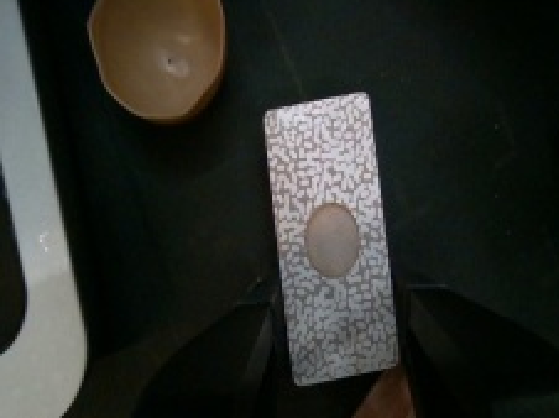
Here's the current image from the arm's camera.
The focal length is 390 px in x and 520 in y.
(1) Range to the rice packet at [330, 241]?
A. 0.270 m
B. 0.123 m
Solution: B. 0.123 m
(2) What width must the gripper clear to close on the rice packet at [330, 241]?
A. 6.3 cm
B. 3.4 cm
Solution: B. 3.4 cm
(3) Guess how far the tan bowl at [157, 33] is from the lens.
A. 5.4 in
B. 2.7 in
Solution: A. 5.4 in
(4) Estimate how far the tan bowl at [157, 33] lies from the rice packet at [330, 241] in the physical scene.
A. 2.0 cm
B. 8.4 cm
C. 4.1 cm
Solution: B. 8.4 cm
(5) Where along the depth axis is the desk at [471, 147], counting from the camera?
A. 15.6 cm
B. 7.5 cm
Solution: A. 15.6 cm
